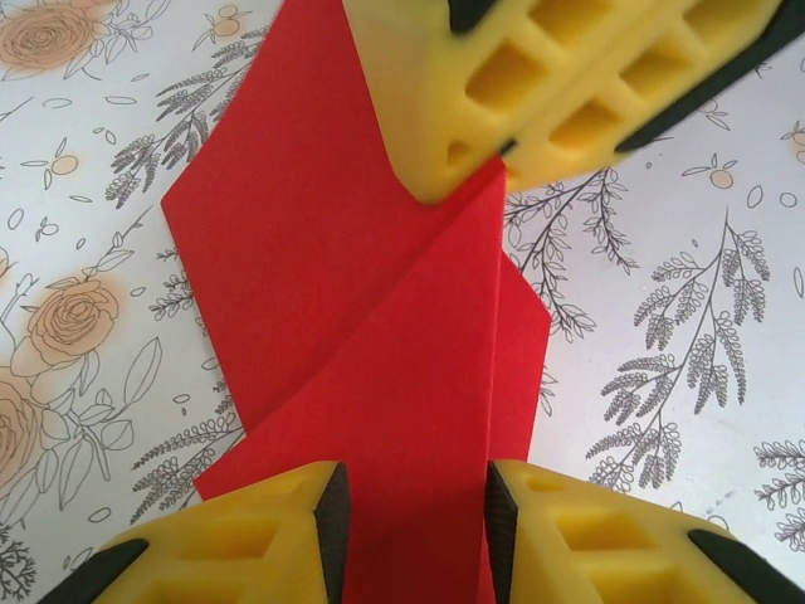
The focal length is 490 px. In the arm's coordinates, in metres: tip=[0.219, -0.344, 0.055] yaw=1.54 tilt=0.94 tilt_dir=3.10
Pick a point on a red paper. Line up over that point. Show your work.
Red paper: at (398, 405)
Where the gripper would land: (416, 482)
Error right in the picture ≈ -0.003 m
Error up in the picture ≈ 0.013 m
Picture right, in the arm's axes = (cos(yaw), sin(yaw)) = (cos(1.54), sin(1.54)) = (0.031, 1.000)
Picture up, in the arm's axes = (-sin(yaw), cos(yaw)) = (-1.000, 0.031)
Move = error right · picture right + error up · picture up = -0.003 · (0.031, 1.000) + 0.013 · (-1.000, 0.031) = (-0.013, -0.003) m
New position = tip + move = (0.219, -0.344) + (-0.013, -0.003) = (0.206, -0.347) m
Length of the move = √((-0.013)² + (-0.003)²) = 0.013 m
Lined up before moving (within 0.02 m)? 0.013 < 0.02, so yes
